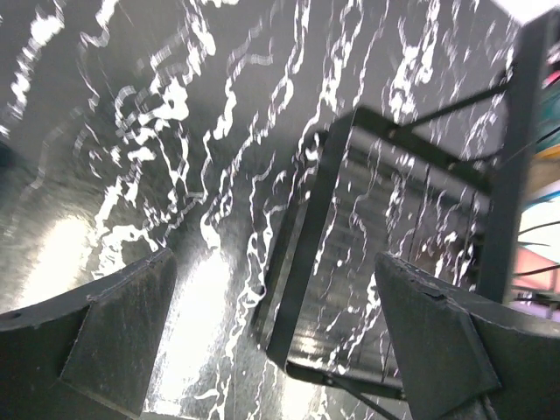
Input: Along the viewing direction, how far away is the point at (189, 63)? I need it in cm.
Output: about 36 centimetres
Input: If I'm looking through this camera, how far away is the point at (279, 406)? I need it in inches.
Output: about 14 inches
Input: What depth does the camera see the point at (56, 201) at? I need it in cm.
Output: about 30 centimetres
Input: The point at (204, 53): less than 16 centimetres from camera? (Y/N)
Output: N
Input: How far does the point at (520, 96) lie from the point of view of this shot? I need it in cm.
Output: about 19 centimetres
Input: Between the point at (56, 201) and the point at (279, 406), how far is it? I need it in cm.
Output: about 30 centimetres
